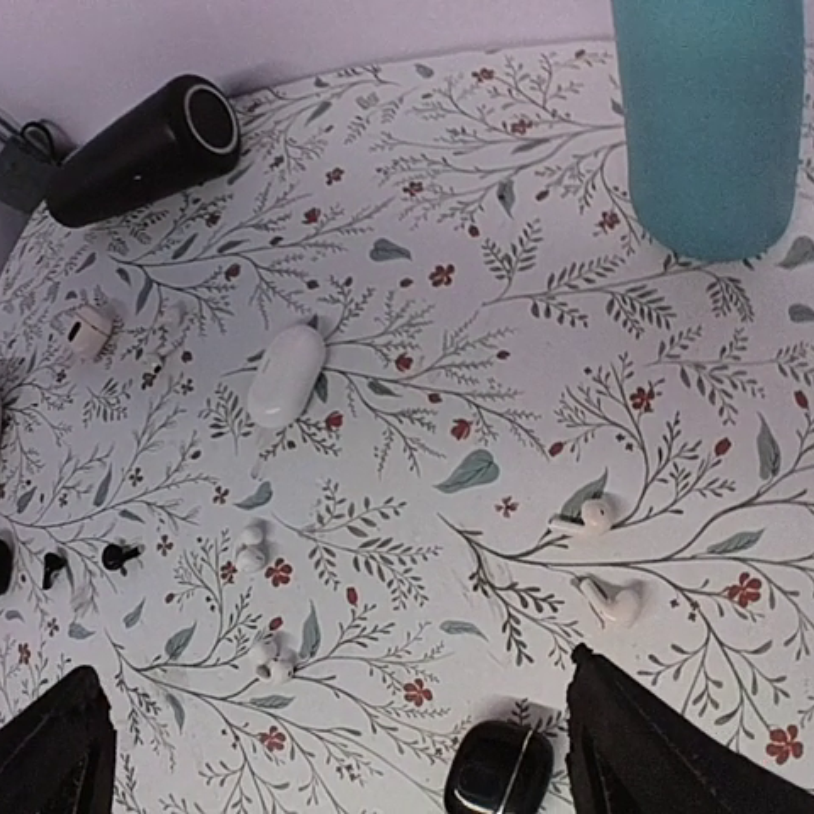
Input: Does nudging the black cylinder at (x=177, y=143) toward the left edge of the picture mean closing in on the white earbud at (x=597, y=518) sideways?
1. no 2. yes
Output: 1
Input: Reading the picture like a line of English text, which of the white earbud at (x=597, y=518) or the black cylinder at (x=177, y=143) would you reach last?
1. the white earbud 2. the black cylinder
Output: 1
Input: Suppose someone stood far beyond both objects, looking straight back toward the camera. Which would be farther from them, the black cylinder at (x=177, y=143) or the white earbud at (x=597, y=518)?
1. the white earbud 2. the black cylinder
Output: 1
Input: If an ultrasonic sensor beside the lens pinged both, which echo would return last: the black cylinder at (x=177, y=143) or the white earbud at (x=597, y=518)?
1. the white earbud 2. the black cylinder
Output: 2
